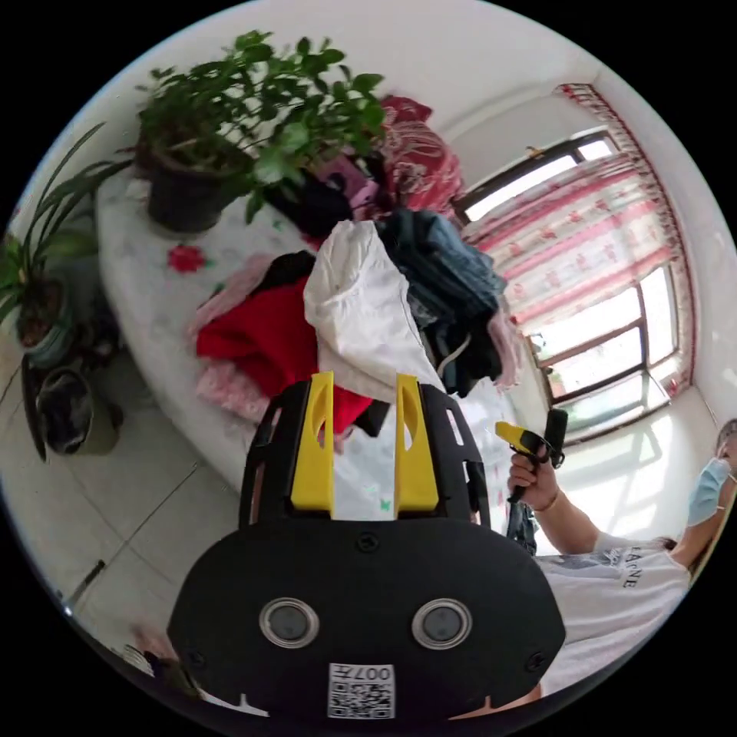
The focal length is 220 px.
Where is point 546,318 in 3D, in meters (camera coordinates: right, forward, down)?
(1.551, 1.485, -0.490)

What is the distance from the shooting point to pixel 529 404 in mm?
2016

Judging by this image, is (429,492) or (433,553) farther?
(429,492)

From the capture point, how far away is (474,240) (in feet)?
4.560

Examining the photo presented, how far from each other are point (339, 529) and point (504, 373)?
776mm

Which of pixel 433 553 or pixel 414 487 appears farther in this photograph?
pixel 414 487

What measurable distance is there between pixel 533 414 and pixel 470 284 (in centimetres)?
229.9

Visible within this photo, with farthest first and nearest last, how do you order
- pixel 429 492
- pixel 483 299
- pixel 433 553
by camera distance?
pixel 483 299 > pixel 429 492 > pixel 433 553

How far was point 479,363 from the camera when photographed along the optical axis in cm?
68.3

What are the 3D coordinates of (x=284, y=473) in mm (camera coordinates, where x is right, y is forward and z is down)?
(-30, 67, 34)

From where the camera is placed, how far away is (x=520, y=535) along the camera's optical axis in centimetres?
94.4

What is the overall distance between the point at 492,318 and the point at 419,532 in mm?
672

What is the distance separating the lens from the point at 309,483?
0.066 m

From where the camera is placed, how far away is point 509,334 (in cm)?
61.8

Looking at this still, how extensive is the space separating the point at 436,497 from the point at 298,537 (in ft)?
0.144

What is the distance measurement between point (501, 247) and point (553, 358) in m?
1.354

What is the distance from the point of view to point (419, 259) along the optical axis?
517mm

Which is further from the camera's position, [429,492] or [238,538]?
[429,492]

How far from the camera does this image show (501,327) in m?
0.583

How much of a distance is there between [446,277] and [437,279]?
1.03 inches

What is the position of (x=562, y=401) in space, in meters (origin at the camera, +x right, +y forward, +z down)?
(2.325, 1.987, 0.320)

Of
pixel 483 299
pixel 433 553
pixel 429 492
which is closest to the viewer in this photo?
pixel 433 553

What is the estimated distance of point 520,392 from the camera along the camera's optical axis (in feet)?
6.589
